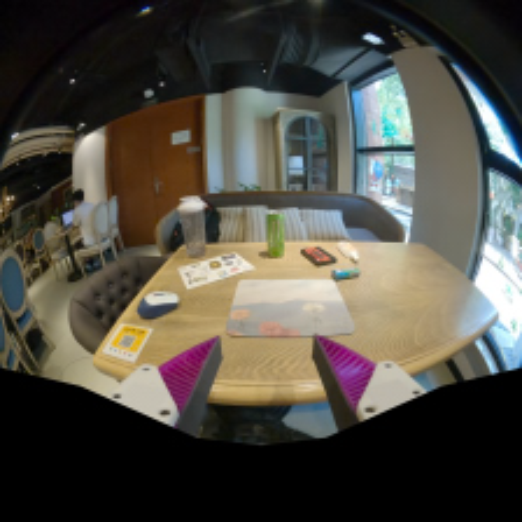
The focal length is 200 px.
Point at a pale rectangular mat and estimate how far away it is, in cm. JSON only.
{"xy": [292, 306], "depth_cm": 44.4}
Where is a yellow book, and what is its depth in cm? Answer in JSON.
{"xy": [127, 343], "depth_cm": 32.9}
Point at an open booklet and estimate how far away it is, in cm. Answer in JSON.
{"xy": [215, 269], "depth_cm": 63.1}
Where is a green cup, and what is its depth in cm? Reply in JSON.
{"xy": [273, 234], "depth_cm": 66.1}
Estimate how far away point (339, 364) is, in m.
0.10
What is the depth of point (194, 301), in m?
0.48
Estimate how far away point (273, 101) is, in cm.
258.8
